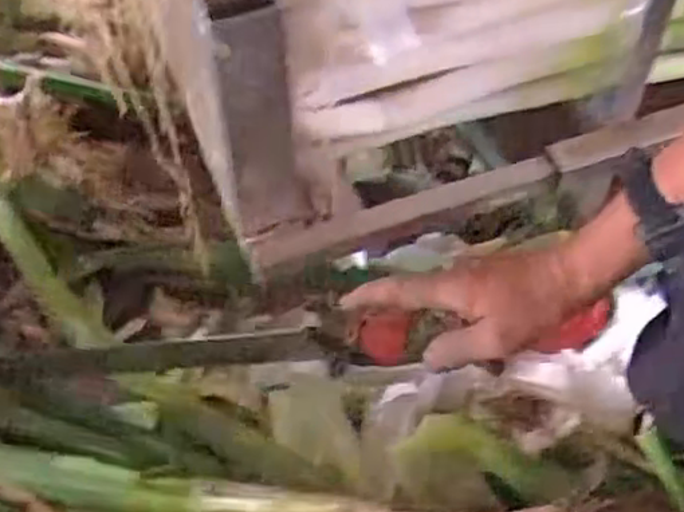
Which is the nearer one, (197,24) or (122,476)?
(197,24)

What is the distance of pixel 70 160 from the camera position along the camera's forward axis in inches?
28.08

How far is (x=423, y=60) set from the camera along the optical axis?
562 mm

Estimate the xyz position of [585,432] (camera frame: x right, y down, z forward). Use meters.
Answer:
(0.165, 0.119, 0.583)

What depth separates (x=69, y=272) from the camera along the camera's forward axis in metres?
0.755

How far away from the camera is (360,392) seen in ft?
2.225

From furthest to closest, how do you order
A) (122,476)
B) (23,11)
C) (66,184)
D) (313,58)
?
(23,11) → (66,184) → (122,476) → (313,58)

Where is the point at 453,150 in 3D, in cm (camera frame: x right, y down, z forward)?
(11.3, -10.6, 86.9)

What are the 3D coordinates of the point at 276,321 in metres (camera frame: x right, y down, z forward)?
(-0.054, 0.055, 0.769)

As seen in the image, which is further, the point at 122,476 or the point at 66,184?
the point at 66,184

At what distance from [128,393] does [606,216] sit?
0.386m

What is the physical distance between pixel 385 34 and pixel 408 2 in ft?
0.092

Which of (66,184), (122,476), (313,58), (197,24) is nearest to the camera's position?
(197,24)

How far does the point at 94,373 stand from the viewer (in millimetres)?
690

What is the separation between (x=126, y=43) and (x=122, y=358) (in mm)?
263

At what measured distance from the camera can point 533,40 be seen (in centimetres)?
57.6

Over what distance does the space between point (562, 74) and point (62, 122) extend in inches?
14.93

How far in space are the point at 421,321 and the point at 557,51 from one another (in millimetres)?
211

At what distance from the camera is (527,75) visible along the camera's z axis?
59.5 cm

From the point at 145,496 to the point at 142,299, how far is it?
225mm

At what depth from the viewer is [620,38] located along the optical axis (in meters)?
0.593

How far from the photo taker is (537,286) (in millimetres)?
548

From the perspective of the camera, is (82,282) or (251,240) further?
(82,282)
